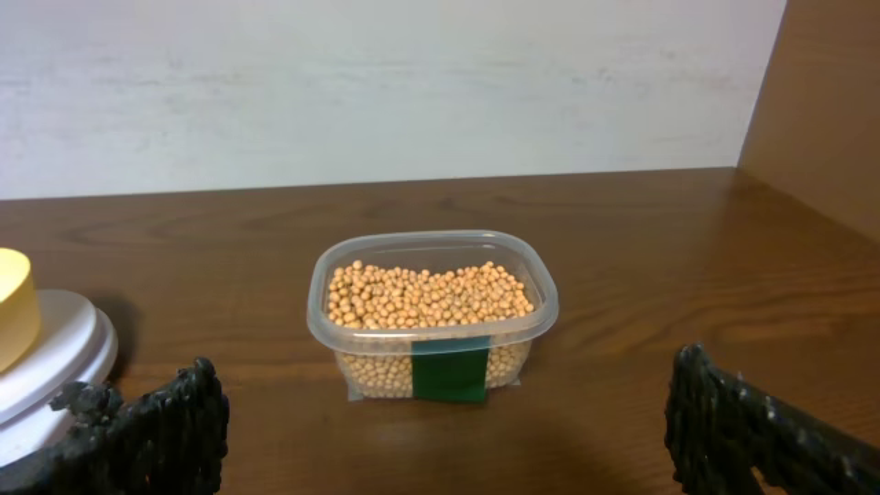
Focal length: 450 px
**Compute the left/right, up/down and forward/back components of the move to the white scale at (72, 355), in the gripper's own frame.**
23.5 cm to the left; 11.1 cm down; 15.5 cm forward

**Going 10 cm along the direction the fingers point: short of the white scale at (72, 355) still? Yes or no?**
Yes

